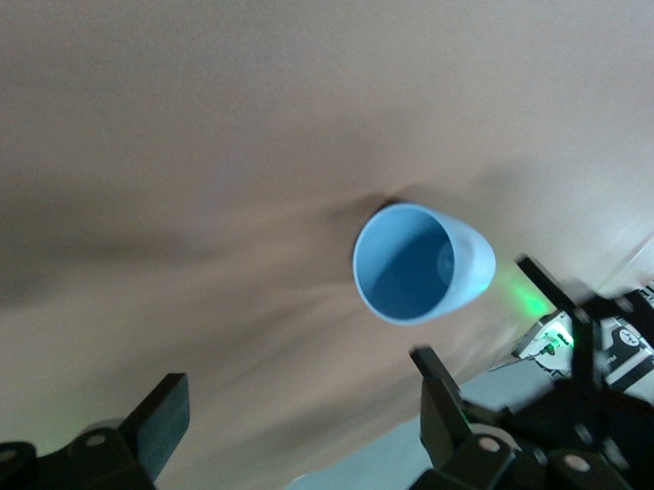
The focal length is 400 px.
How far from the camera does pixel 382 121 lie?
22.2 cm

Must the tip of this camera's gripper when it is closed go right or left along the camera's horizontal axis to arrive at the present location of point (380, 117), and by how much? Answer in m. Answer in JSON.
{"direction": "right", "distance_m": 0.038}

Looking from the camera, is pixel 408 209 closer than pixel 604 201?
Yes

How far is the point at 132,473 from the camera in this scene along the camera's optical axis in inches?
3.46

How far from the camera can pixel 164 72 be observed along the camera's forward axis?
0.148m

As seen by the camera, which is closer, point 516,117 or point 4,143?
point 4,143

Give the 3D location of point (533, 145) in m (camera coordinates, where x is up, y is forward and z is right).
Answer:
(0.085, 0.323, 0.167)

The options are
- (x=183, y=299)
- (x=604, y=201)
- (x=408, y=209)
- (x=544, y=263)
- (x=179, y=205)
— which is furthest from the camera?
(x=544, y=263)

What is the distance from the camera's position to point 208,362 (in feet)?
0.974

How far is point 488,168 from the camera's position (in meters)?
0.312

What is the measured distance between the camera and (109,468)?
95mm

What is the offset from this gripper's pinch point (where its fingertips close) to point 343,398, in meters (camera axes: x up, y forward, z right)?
(-0.133, 0.352, 0.028)

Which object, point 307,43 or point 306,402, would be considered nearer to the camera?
point 307,43

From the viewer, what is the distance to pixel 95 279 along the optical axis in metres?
0.195

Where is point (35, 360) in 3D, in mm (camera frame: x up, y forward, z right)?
(-60, 211, -159)

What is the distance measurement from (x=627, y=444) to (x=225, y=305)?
0.243 m

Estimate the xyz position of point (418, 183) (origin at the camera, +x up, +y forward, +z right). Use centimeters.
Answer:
(4.6, 27.8, 6.2)

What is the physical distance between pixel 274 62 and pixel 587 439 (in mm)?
262

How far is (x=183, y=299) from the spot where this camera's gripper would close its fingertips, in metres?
0.111

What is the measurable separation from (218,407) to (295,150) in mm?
259

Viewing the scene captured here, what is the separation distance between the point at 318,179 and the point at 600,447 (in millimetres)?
218

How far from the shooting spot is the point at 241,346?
0.305m

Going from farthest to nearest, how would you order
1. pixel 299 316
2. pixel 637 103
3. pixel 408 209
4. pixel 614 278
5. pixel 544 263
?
pixel 614 278 → pixel 544 263 → pixel 637 103 → pixel 299 316 → pixel 408 209

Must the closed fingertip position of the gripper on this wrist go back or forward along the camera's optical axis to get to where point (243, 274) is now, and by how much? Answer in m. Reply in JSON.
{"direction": "forward", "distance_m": 0.085}

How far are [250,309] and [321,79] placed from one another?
163mm

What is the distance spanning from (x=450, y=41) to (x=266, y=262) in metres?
0.164

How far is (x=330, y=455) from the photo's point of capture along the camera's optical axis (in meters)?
0.693
